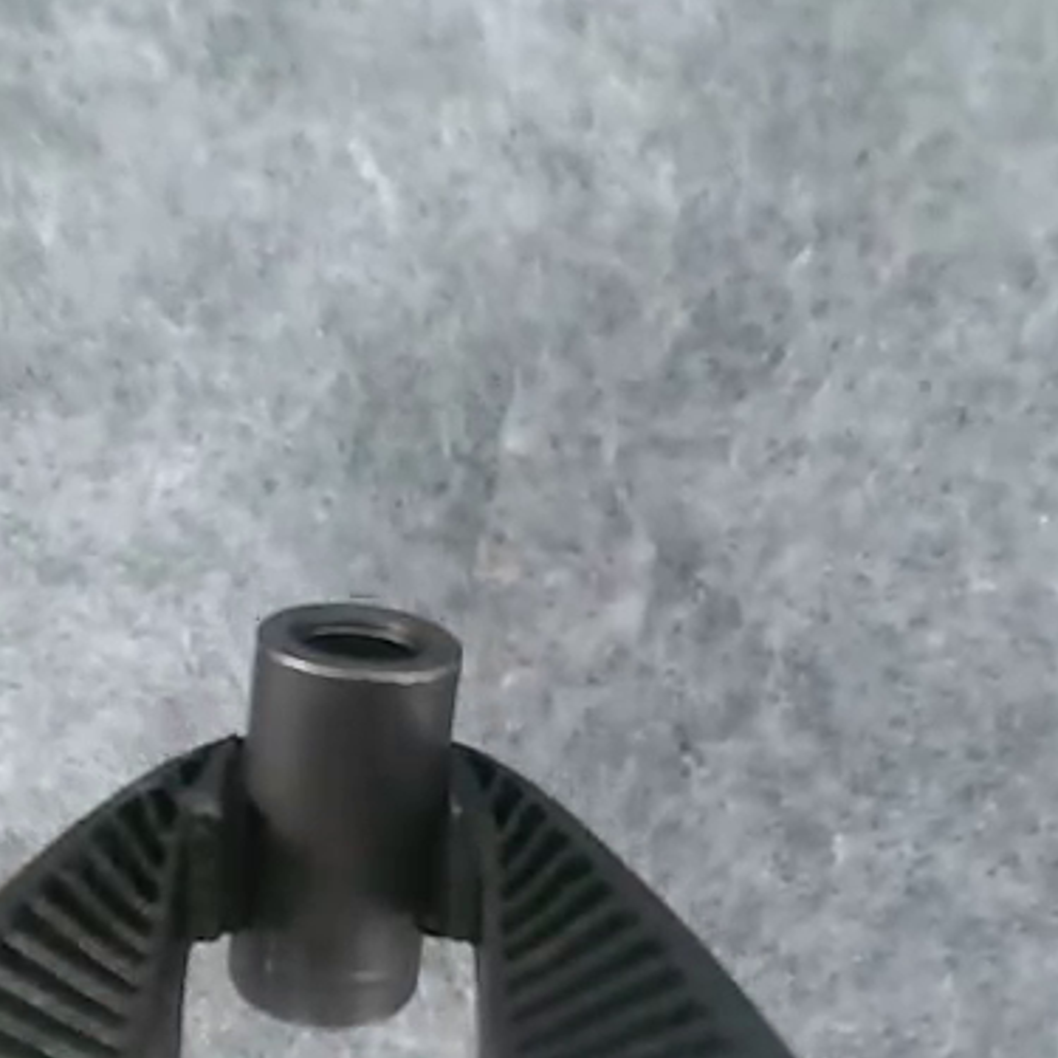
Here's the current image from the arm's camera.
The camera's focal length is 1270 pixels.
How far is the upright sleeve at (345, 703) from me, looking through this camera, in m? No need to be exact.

Approximately 0.11 metres.

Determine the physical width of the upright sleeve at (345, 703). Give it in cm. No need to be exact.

I'd estimate 2 centimetres.

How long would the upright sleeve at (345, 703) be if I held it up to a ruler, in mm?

Somewhere around 41 millimetres.

